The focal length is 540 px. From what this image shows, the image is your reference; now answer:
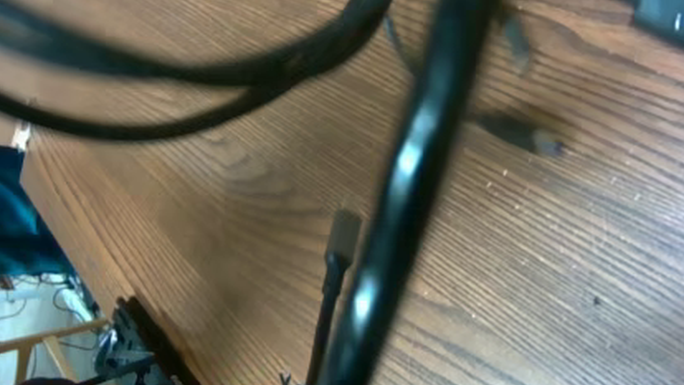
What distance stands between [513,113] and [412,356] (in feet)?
0.501

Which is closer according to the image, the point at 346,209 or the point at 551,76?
the point at 551,76

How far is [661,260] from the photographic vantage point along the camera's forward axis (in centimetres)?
24.4

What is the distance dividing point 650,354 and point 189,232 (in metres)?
0.376

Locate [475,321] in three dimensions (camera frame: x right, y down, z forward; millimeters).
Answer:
(74, 72, 299)

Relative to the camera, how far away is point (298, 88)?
1.333ft

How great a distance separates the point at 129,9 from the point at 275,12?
10.00 inches

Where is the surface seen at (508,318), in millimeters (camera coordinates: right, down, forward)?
(88, 67, 287)

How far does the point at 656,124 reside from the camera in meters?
0.250

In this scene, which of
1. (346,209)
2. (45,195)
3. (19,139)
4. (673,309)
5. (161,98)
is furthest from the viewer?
(19,139)

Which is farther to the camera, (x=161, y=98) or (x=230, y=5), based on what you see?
(x=161, y=98)

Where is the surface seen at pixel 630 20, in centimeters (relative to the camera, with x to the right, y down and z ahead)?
(13.4, -8.0, 26.2)

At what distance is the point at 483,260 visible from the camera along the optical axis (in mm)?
299

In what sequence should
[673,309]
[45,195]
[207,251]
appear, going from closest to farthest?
[673,309]
[207,251]
[45,195]

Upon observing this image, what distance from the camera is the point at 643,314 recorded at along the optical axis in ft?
0.808

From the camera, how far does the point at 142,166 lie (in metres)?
0.554

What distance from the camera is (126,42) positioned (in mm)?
596

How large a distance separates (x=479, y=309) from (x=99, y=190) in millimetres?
491

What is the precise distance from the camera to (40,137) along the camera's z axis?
75.9cm

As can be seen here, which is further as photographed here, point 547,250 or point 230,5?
point 230,5

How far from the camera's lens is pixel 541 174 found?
0.282 metres

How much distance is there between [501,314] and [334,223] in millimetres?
128

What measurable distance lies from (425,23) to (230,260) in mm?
242
